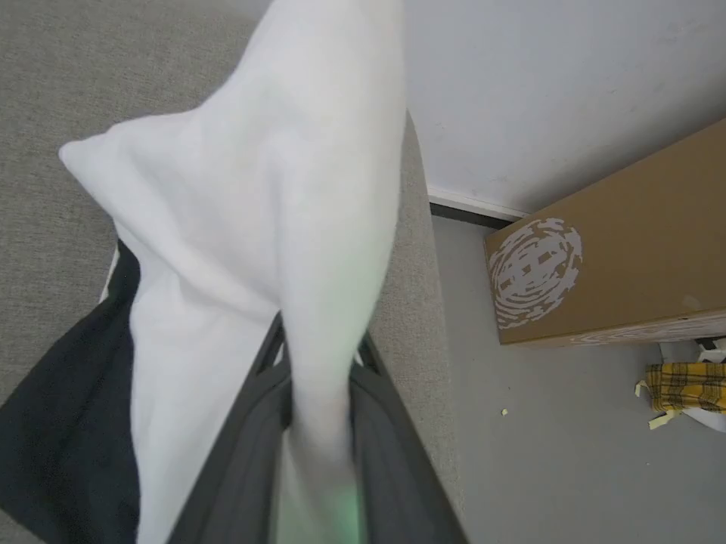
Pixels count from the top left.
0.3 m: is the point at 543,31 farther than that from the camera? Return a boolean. true
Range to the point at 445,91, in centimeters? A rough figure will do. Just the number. 52
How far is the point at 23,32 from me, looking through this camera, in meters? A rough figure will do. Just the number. 0.20
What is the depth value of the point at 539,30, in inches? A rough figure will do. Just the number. 17
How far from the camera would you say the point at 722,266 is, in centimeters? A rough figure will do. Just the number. 52
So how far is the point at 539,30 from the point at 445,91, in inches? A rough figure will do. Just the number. 5
